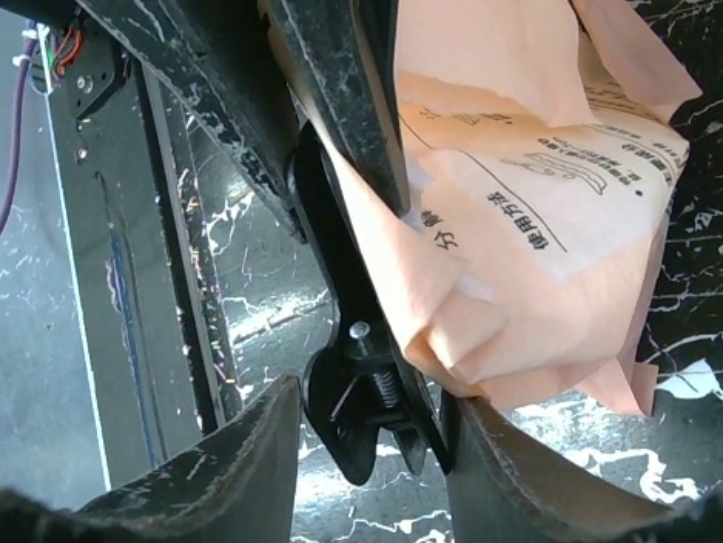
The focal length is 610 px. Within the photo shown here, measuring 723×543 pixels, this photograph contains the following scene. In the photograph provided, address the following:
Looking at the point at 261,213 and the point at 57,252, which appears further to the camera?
the point at 57,252

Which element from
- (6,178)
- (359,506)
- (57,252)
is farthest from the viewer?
(6,178)

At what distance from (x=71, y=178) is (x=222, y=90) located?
1.583 ft

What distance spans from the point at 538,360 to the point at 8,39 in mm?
673

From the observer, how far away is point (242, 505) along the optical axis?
0.08 m

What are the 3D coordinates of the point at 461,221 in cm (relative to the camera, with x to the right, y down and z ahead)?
(2.1, -1.0, 12.8)

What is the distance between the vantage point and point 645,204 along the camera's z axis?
145 millimetres

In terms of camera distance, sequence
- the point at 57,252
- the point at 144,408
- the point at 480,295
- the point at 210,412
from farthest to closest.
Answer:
1. the point at 57,252
2. the point at 144,408
3. the point at 210,412
4. the point at 480,295

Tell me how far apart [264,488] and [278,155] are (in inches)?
2.24

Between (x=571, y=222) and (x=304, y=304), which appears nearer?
(x=571, y=222)

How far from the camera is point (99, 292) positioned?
1.592 ft

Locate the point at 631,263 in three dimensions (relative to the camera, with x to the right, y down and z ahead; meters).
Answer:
(0.060, -0.002, 0.133)

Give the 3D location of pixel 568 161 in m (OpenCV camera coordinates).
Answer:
(0.052, -0.027, 0.151)

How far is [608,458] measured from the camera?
0.24 metres

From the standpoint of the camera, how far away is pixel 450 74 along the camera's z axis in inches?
6.20

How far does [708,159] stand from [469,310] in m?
0.17

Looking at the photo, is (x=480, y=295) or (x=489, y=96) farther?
(x=489, y=96)

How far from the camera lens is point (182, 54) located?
0.09 m

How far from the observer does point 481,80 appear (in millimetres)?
161

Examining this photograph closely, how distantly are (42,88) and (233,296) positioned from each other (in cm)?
32.3

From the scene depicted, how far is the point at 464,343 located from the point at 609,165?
76mm

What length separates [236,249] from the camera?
39.4 cm

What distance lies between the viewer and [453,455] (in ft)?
0.37
